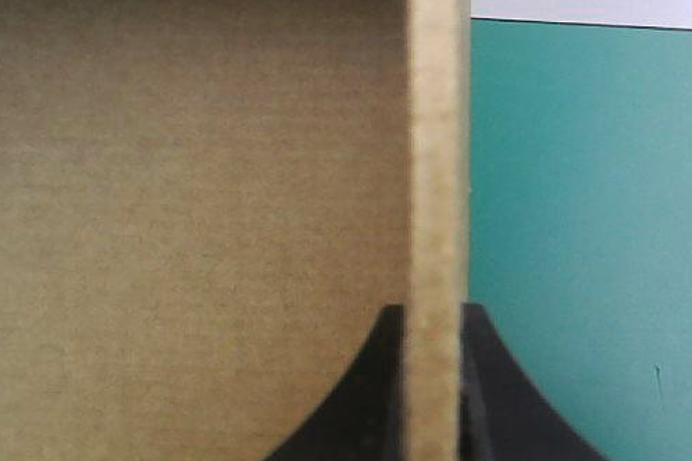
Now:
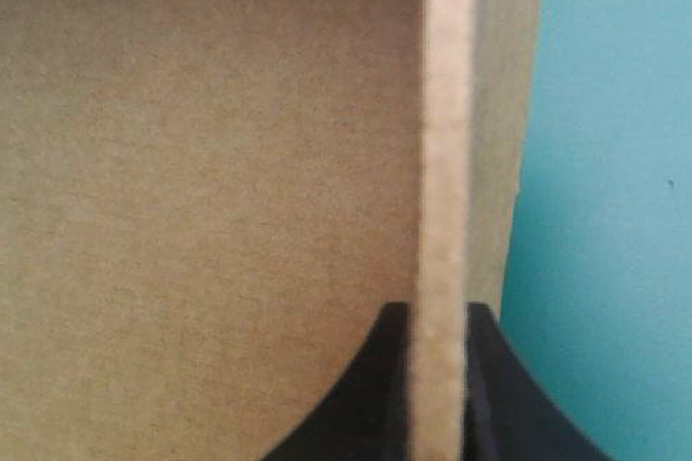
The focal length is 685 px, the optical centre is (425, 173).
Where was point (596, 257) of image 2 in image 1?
[573, 412]
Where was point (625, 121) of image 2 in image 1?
[601, 305]
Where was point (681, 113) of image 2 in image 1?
[643, 302]
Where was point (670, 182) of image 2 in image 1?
[632, 356]
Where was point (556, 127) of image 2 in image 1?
[548, 306]
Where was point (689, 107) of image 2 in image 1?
[649, 298]
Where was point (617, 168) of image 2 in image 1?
[592, 342]
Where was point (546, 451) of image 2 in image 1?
on the gripper
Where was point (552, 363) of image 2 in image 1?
out of view
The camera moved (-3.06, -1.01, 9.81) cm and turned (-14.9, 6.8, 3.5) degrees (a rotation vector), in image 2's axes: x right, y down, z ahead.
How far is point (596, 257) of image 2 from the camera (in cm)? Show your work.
Same point in image 1: (573, 412)
Lens distortion: small
Corrected for the turn = (573, 412) rotated by (14.9, -6.8, -3.5) degrees = (492, 216)
Shift in x = 492 - 596 = -104 px
Pixels from centre = 492 - 425 = 67 px
Depth = (focal length * move right - pixels from centre * move ahead) / shift = (685 * (-3.06) - 67 * 9.81) / (-104) = (-2096.1 - 657.27) / (-104) = -2753.37 / (-104) = 26.5 cm
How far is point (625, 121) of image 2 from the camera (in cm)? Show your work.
Same point in image 1: (601, 305)
Lens distortion: small
Corrected for the turn = (601, 305) rotated by (14.9, -6.8, -3.5) degrees = (516, 116)
Shift in x = 516 - 625 = -109 px
Pixels from centre = 516 - 425 = 91 px
Depth = (focal length * move right - pixels from centre * move ahead) / shift = (685 * (-3.06) - 91 * 9.81) / (-109) = (-2096.1 - 892.71) / (-109) = -2988.81 / (-109) = 27.4 cm
